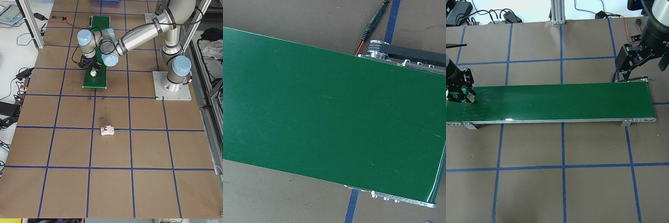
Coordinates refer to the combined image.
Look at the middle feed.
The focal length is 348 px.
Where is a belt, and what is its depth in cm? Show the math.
Position in the image: (267, 101)
Edges: (254, 165), (274, 38)
Size in the image = √((274 - 254)² + (165 - 38)²) = 129 px
Physical size ≈ 14.6 cm
Depth = focal length · physical size / size in the image = 348 · 14.6 / 129 = 39.4 cm
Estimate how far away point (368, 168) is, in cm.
41.1
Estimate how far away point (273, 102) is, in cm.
40.3
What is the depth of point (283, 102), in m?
0.403
